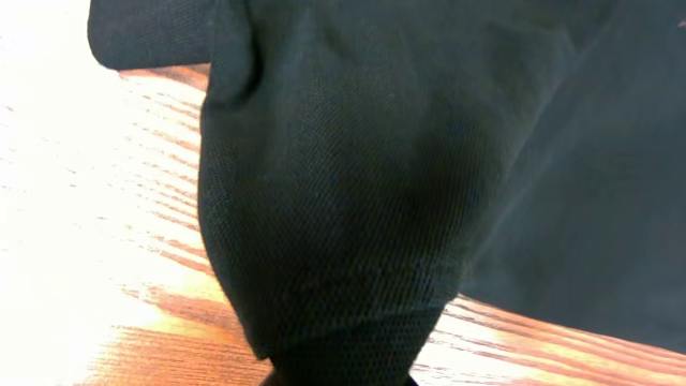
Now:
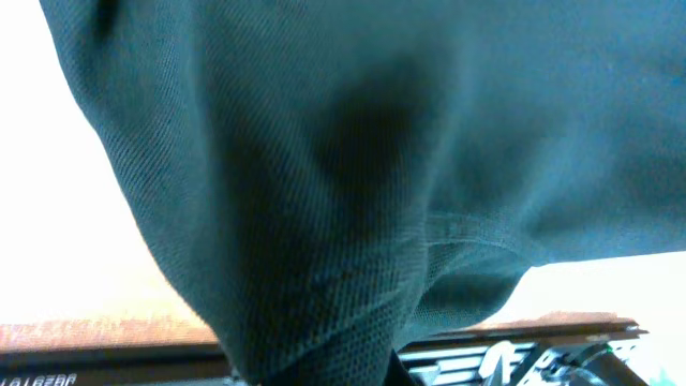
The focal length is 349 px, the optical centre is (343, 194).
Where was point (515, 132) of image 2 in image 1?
[529, 278]
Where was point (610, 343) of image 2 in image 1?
out of view
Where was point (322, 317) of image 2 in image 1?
on the gripper
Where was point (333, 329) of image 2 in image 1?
on the gripper
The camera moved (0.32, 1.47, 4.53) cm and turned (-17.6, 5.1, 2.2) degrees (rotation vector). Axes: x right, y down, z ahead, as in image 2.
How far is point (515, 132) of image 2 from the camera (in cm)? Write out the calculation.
Same point in image 1: (529, 278)
Lens distortion: small
Without the rotation = (529, 278) rotated by (17.6, -5.1, -2.2) degrees = (488, 162)
Parallax in y = 162 - 132 = 30 px
Pixels from centre = 162 - 194 = -32 px
Depth = (focal length * move down - pixels from centre * move ahead) / parallax = (349 * 1.47 - (-32) * 4.53) / 30 = (513.03 - (-144.96)) / 30 = 657.99 / 30 = 21.9 cm
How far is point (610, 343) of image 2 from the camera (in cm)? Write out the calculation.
Same point in image 1: out of view, so can't triangulate
Estimated depth ≈ 38.5 cm
